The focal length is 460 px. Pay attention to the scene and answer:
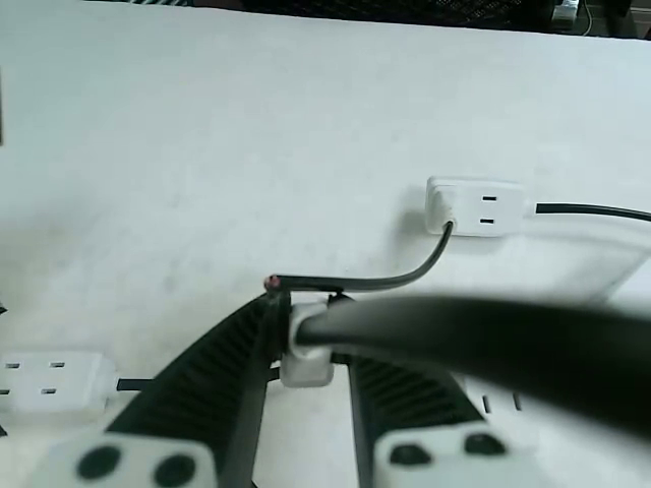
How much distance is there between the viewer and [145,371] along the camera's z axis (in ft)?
0.776

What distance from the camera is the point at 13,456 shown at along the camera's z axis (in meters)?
0.216

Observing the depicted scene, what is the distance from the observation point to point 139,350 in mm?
244

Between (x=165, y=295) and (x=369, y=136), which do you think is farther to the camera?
(x=369, y=136)

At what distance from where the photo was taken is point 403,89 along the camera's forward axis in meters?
0.345

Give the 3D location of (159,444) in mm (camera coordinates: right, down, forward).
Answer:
(-29, 33, 75)

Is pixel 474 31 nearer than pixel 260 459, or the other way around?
pixel 260 459

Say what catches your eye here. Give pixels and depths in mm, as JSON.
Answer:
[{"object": "small white plug", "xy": [306, 358], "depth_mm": 120}]

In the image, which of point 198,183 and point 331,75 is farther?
point 331,75

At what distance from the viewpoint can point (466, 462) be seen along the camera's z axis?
2.88 inches

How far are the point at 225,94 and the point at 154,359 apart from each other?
0.704 ft

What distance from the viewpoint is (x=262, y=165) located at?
31.3 centimetres

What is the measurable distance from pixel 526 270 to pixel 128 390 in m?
0.216

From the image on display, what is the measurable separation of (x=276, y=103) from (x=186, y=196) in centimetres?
10.3

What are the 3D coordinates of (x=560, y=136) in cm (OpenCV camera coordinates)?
(14.9, -7.1, 30.5)

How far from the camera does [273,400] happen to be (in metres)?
0.223

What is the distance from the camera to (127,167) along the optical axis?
32.5 centimetres
